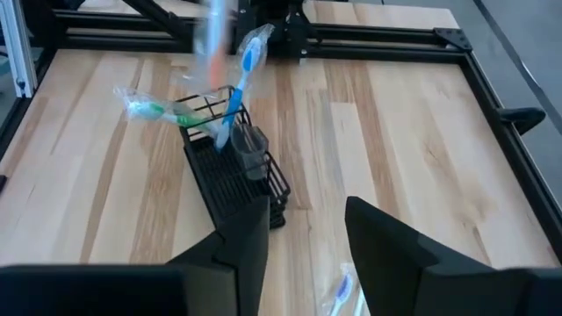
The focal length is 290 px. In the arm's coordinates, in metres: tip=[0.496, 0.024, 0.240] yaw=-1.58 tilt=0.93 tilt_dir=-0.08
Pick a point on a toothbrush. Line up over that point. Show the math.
Toothbrush: pixel (346, 286)
Going straight down, the gripper lands at: (271, 292)
Gap right in the image ≈ 0.086 m
Gap up in the image ≈ 0.007 m
Image right, in the arm's axes = (cos(yaw), sin(yaw)) = (cos(-1.58), sin(-1.58)) = (-0.009, -1.000)
Image up, in the arm's axes = (-sin(yaw), cos(yaw)) = (1.000, -0.009)
Move = gap right × image right + gap up × image up = 0.086 × (-0.009, -1.000) + 0.007 × (1.000, -0.009) = (0.006, -0.086) m
New position = tip + move = (0.496, 0.024) + (0.006, -0.086) = (0.502, -0.062) m
Distance to move = √(0.006² + (-0.086)²) = 0.086 m
Lined up to begin with (within 0.02 m)? 0.086 ≥ 0.02, so no
